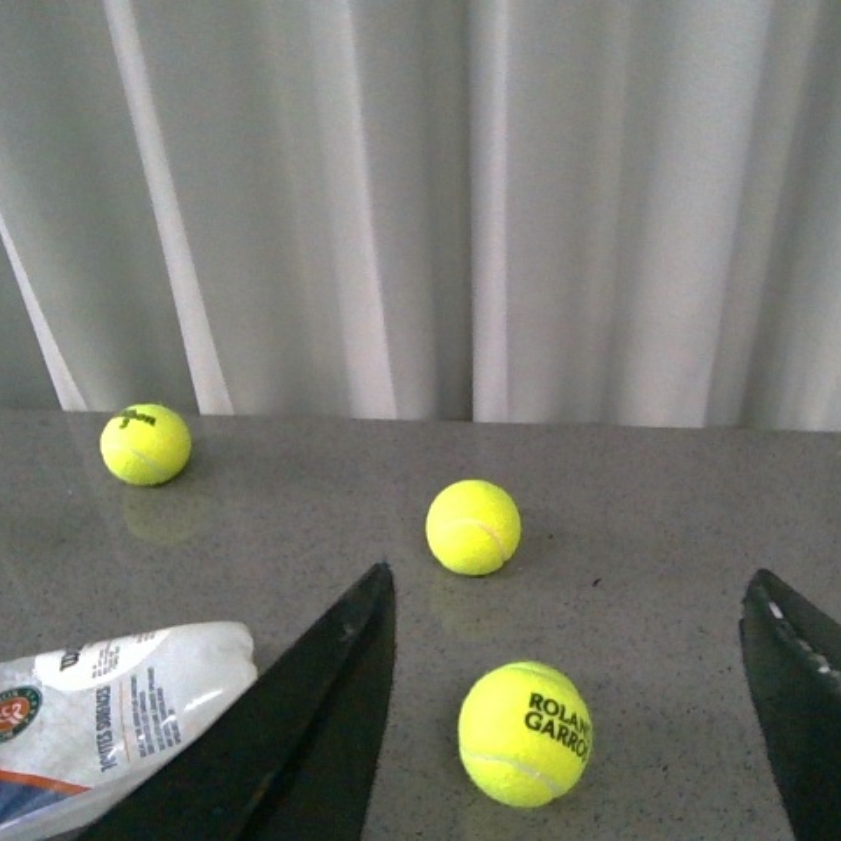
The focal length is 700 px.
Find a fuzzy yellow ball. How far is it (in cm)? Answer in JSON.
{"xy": [473, 526], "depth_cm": 46.9}
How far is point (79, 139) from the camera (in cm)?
58.7
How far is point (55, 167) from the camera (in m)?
0.587
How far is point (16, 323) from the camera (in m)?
0.680
